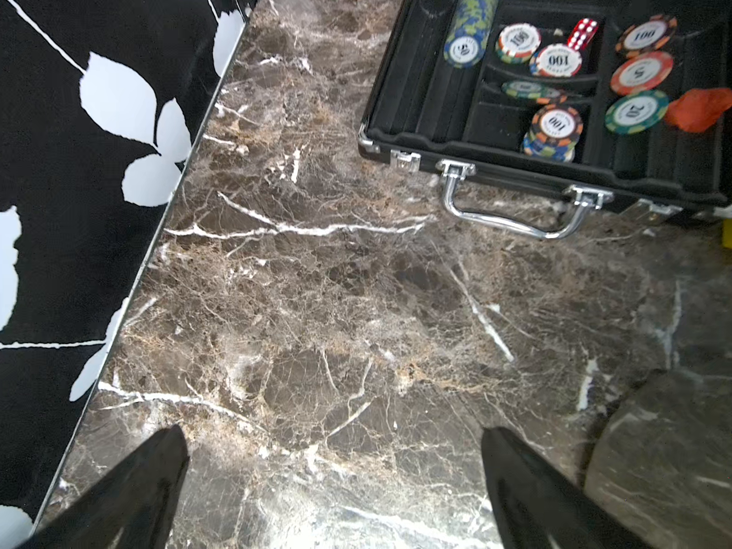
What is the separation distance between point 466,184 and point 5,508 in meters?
0.539

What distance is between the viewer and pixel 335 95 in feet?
1.147

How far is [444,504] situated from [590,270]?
8.42 inches

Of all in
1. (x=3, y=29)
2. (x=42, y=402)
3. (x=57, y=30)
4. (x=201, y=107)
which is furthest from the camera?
(x=201, y=107)

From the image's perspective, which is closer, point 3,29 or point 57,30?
point 3,29

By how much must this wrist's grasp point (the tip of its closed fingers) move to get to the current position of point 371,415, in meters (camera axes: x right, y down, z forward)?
(0.014, 0.062, 0.166)

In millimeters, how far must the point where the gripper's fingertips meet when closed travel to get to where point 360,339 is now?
182

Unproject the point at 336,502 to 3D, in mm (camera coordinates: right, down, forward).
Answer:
(-25, 169, 247)

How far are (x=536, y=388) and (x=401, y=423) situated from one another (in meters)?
0.109

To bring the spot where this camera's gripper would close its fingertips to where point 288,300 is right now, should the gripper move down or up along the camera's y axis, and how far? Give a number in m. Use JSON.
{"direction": "up", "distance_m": 0.024}

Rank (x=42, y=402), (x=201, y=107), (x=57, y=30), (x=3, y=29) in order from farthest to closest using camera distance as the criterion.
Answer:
(x=201, y=107)
(x=42, y=402)
(x=57, y=30)
(x=3, y=29)

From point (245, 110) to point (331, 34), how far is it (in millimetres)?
142

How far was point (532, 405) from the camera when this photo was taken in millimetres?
259

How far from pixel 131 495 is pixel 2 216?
304 mm

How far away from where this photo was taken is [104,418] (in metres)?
0.272

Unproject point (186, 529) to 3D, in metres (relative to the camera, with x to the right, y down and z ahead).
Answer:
(-0.150, 0.200, 0.246)

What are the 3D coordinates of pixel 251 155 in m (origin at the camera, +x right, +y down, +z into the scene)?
(-0.132, -0.129, 0.337)

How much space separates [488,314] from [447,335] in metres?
0.039

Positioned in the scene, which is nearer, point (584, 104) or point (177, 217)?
point (584, 104)

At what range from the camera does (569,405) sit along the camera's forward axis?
0.846ft

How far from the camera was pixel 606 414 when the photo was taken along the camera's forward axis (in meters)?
0.256

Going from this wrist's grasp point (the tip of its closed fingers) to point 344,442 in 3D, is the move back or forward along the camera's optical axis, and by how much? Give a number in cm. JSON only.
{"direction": "forward", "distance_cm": 16.2}

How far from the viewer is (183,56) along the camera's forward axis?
1.178 ft

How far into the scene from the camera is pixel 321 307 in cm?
28.8

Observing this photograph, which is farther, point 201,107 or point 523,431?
point 201,107

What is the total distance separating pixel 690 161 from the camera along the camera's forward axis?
276mm

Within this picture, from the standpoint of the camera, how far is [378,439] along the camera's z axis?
0.257m
